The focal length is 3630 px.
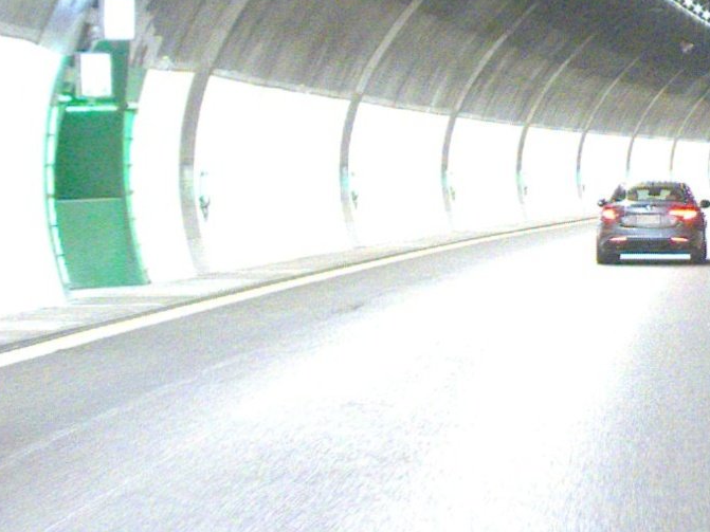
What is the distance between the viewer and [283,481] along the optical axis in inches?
710

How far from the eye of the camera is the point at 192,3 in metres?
48.3

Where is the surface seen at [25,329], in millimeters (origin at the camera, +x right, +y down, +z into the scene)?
(-3010, 576, 33493)

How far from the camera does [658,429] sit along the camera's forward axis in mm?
21513

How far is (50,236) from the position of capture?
1619 inches

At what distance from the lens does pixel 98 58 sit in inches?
1717

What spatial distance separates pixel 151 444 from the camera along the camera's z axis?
20226 mm

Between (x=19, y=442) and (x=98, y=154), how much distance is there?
29.0 m

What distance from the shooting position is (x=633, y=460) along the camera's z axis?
19.4 m

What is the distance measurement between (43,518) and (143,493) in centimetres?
134

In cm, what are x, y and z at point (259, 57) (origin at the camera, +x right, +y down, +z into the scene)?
(-146, -321, 5629)

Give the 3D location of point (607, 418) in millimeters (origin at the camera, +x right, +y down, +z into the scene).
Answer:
(1570, 943, 22489)

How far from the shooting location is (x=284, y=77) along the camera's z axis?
195ft

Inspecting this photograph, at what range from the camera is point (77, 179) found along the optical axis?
4336 centimetres
